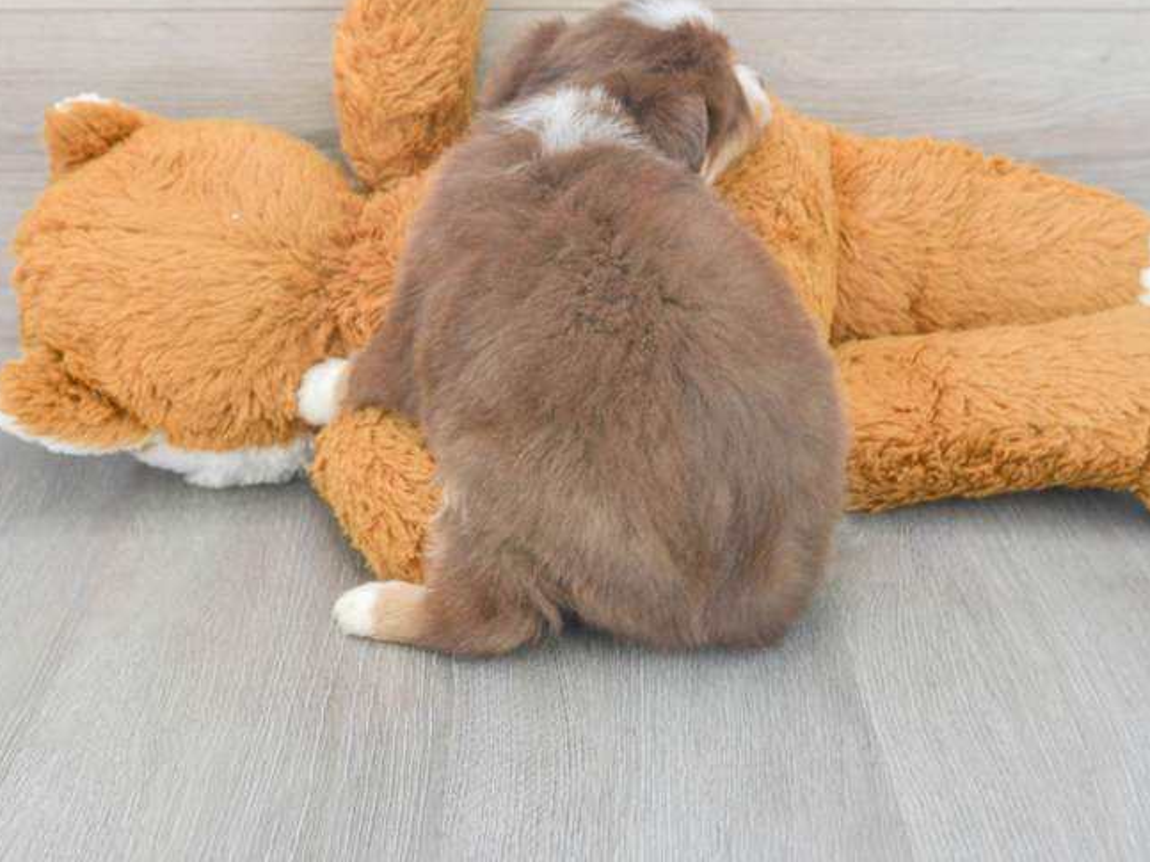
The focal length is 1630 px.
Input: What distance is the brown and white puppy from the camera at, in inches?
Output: 25.9 in.
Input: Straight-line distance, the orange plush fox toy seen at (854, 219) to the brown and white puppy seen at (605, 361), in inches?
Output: 8.9 in.
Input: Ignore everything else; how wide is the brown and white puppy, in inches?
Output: 8.3 in.
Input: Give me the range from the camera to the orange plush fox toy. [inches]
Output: 32.8 in.
